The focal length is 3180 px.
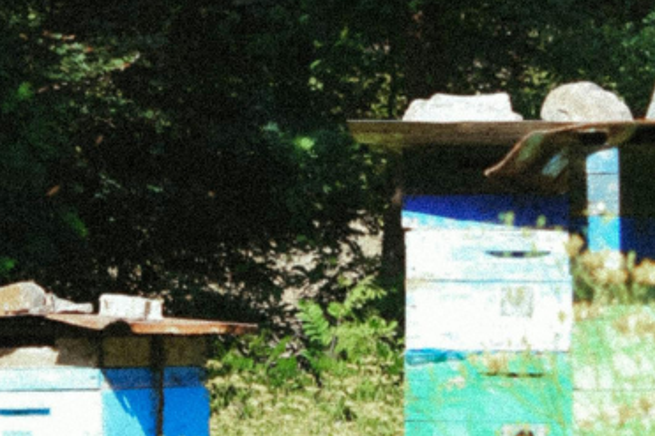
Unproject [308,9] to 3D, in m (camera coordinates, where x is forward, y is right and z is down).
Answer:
(28.03, -0.17, -1.84)

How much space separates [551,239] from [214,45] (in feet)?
68.1

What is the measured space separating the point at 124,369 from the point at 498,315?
2.19 m

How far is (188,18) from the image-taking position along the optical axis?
29979mm

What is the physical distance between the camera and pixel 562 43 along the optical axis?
28.3 meters

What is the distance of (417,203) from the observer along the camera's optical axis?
9617 millimetres

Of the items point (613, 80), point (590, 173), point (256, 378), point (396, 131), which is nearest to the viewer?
point (590, 173)

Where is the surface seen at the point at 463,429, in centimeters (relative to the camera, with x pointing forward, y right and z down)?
(933, 40, 62)

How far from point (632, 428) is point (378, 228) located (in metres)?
25.2

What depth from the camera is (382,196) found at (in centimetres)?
3133

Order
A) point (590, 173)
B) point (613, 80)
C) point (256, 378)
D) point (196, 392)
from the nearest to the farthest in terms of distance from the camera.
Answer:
point (590, 173), point (196, 392), point (256, 378), point (613, 80)

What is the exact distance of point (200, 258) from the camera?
30.5 metres

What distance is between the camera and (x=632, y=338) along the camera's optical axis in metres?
6.68

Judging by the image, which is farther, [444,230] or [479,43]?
[479,43]

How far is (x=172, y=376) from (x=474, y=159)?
7.80ft

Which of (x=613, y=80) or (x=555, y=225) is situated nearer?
(x=555, y=225)

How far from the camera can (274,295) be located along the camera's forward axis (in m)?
30.5

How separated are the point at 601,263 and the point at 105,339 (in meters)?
4.33

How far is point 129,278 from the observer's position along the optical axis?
30076 mm

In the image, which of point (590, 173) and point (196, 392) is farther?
point (196, 392)

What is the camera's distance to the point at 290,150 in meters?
27.9

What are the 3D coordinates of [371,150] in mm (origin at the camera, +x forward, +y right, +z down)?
(27952, 388, -590)

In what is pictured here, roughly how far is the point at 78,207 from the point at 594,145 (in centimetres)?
2219
